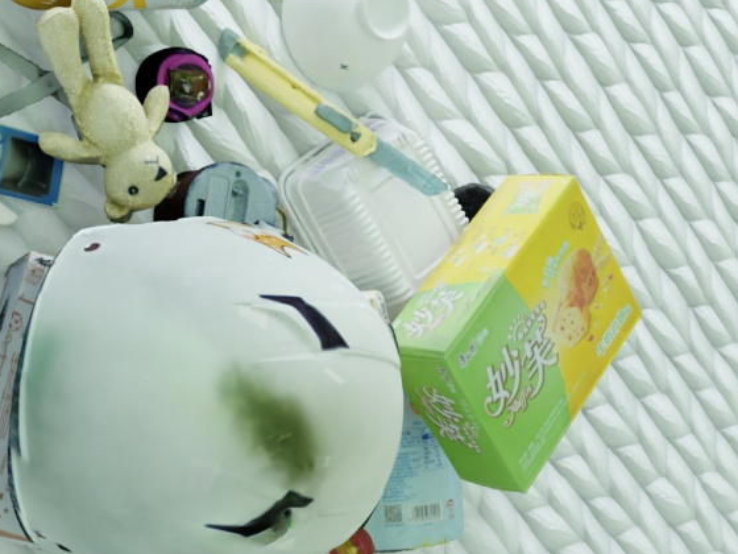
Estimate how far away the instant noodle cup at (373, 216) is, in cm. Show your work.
Edges: (303, 154), (437, 263)
Actual span ≈ 14.1 cm
Span in the image = sqrt((437 - 303)^2 + (263 - 154)^2) = 173 px
Focal length ≈ 1210 px
Distance from the camera = focal length * actual span / span in the image = 1210 * 14.1 / 173 = 98.6 cm
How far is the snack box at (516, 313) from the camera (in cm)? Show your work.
Edges: (596, 218), (433, 434)
Actual span ≈ 21.6 cm
Span in the image = sqrt((596 - 433)^2 + (434 - 218)^2) = 271 px
Distance from the camera = focal length * actual span / span in the image = 1210 * 21.6 / 271 = 96.4 cm
